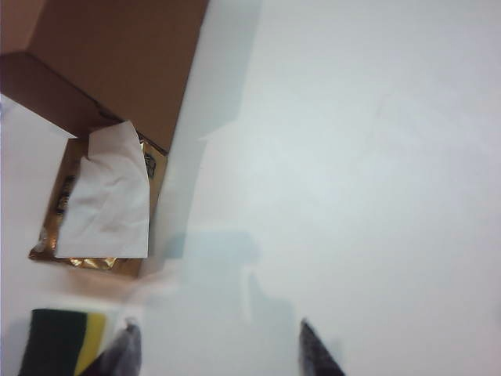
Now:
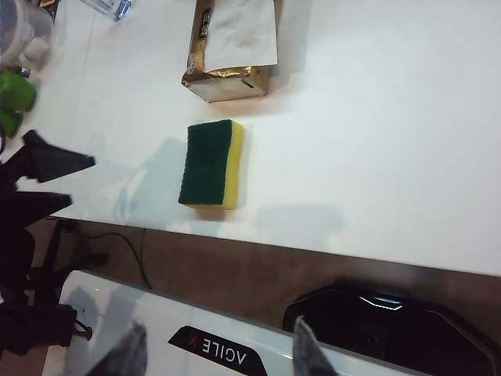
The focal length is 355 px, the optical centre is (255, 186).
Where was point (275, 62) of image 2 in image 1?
[145, 255]
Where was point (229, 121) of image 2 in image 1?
[84, 315]
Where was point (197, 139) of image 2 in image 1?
[42, 331]
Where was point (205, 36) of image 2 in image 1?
[63, 211]
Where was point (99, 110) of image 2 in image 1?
out of view
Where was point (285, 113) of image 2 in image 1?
[155, 307]
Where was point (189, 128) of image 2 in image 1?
[34, 311]
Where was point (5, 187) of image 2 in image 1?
moved
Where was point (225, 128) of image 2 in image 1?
[78, 323]
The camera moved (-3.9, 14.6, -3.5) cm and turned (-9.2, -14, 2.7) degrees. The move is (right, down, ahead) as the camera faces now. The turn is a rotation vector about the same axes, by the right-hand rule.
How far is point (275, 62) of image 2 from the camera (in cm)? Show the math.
Match in image 1: (145, 255)
Lens distortion: small
Without the rotation = (145, 255) rotated by (9.2, 14, -2.7) degrees = (238, 198)
Parallax in y = 198 - 62 = 136 px
Pixels from centre = 198 - 186 = 12 px
Depth = (focal length * move down - pixels from centre * move ahead) / parallax = (355 * 14.6 - 12 * (-3.5)) / 136 = (5183 - (-42)) / 136 = 5225 / 136 = 38.4 cm
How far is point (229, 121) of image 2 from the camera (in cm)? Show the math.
Match in image 1: (84, 315)
Lens distortion: small
Without the rotation = (84, 315) rotated by (9.2, 14, -2.7) degrees = (190, 251)
Parallax in y = 251 - 121 = 130 px
Pixels from centre = 251 - 186 = 65 px
Depth = (focal length * move down - pixels from centre * move ahead) / parallax = (355 * 14.6 - 65 * (-3.5)) / 130 = (5183 - (-227.5)) / 130 = 5410.5 / 130 = 41.6 cm
